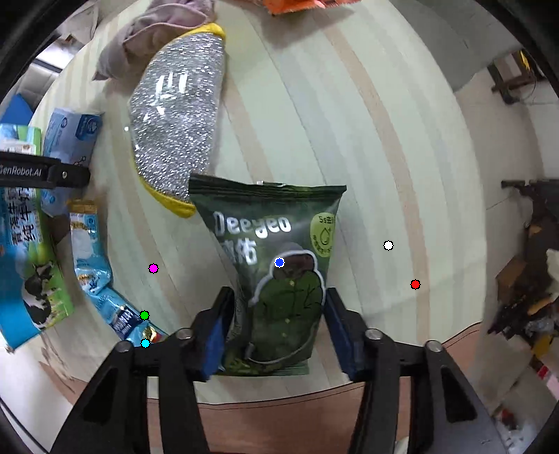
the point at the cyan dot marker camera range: 12.6 cm
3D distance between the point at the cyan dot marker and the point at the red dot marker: 19.9 cm
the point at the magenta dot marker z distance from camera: 12.8 cm
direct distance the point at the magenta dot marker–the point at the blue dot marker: 9.7 cm
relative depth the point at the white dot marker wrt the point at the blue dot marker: 3.2 cm
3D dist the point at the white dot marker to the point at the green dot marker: 18.0 cm
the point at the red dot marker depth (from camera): 12.0 cm
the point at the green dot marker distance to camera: 13.6 cm
